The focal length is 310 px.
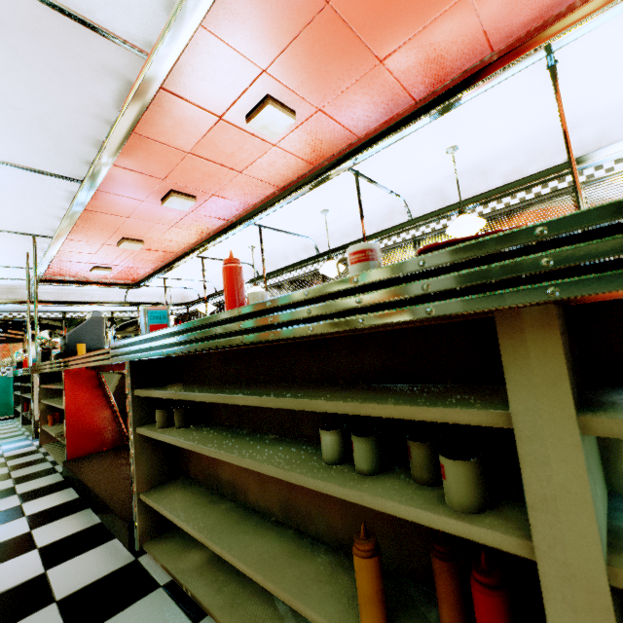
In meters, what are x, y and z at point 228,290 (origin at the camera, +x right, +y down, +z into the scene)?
(-0.29, -0.07, 1.08)

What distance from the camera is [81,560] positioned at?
5.59 ft

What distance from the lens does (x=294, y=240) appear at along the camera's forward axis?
20.7 ft

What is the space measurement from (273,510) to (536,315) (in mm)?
1329

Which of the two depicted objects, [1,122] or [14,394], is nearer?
[1,122]

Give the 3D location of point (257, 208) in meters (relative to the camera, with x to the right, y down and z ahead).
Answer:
(-0.81, -1.54, 4.67)

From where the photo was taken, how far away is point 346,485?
80 centimetres

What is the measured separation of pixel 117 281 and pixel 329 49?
7.83 meters

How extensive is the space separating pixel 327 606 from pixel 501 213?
4676 mm

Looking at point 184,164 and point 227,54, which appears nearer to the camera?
point 227,54

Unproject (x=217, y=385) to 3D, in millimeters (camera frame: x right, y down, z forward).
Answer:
(-458, 363, 1519)

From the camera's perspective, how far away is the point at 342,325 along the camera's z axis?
24.7 inches

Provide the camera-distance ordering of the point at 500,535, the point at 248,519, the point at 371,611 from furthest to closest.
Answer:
1. the point at 248,519
2. the point at 371,611
3. the point at 500,535

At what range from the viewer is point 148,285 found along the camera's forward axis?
862 centimetres

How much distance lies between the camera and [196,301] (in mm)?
9828

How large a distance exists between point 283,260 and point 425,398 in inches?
255

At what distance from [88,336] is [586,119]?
598 cm

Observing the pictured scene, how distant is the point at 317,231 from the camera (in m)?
5.90

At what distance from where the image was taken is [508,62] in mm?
2465

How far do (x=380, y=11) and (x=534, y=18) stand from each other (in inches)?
47.2

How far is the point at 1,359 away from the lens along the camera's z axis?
306 inches

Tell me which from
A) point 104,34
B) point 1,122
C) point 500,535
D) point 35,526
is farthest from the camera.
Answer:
point 1,122

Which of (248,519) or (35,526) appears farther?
(35,526)
